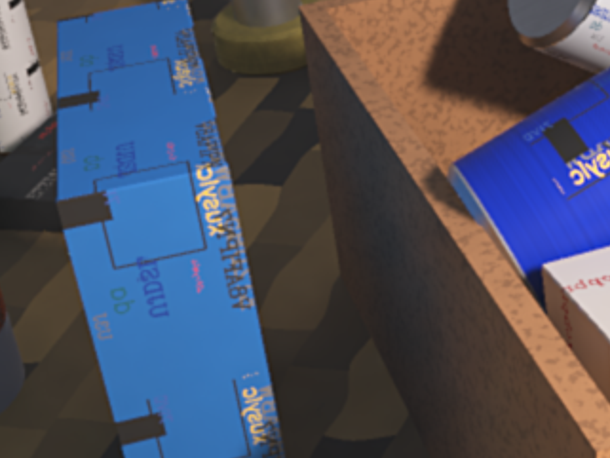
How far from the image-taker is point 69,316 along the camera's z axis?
786 mm

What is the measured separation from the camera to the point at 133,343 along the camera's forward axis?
499 millimetres

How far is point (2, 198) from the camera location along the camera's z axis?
0.87 meters

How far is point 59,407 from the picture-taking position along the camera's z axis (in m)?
0.71

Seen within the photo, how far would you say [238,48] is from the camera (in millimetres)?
1027

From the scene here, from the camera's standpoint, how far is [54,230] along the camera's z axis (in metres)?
0.87

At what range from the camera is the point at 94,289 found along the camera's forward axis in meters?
0.49
